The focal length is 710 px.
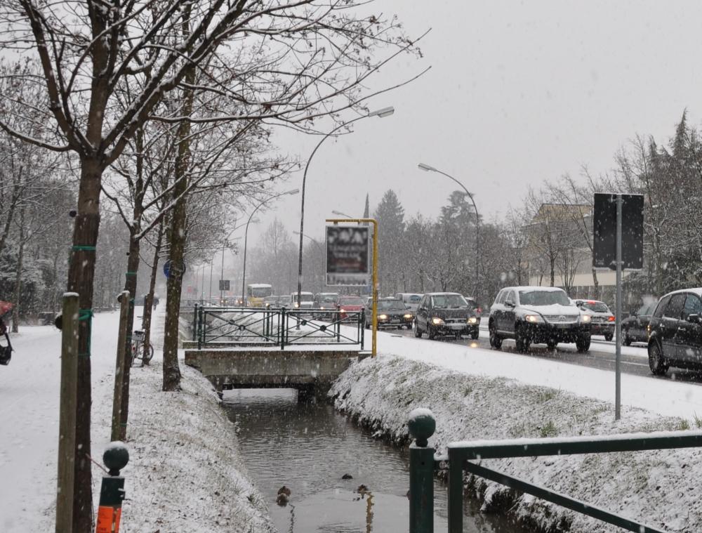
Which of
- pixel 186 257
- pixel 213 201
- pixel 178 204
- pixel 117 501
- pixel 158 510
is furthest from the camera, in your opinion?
pixel 186 257

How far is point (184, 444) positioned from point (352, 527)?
7.86 ft

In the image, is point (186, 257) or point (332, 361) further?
point (186, 257)

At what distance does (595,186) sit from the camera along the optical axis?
140 ft

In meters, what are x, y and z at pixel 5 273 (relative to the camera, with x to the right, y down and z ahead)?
(-17.28, 0.35, 35.38)

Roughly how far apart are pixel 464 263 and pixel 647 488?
2175 inches

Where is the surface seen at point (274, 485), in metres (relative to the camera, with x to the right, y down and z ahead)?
(-1.14, 3.24, 10.44)

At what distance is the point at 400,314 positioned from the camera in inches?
1422

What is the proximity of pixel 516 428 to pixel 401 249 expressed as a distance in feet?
203

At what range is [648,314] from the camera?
24578mm

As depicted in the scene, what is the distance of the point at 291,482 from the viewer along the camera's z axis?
34.9 feet

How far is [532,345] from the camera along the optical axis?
81.5 ft

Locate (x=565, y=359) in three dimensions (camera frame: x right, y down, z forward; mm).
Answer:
(5422, 2360, 17859)

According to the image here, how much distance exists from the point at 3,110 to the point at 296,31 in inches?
88.3

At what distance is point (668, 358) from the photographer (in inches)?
539

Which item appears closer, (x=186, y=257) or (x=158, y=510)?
(x=158, y=510)

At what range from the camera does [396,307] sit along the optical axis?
36469mm

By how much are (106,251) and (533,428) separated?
178ft

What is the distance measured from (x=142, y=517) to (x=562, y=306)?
1583cm

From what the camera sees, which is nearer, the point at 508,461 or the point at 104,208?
the point at 508,461

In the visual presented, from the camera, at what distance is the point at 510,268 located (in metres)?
55.7

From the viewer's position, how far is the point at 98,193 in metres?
4.37

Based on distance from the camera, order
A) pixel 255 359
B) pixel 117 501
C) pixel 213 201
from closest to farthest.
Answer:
pixel 117 501, pixel 255 359, pixel 213 201
